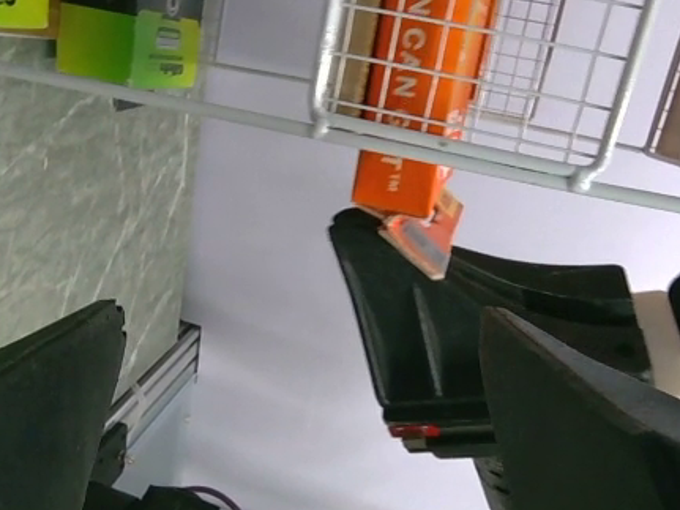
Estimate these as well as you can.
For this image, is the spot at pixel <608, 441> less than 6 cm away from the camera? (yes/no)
no
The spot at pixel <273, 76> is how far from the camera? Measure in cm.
Maybe 66.1 cm.
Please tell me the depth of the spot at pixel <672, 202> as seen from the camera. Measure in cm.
I'd estimate 16.0 cm.
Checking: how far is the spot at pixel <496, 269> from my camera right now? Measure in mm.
I'd estimate 241 mm.
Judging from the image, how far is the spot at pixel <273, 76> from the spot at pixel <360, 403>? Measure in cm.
I get 42.6 cm.
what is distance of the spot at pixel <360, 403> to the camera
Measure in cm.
About 81.3 cm.
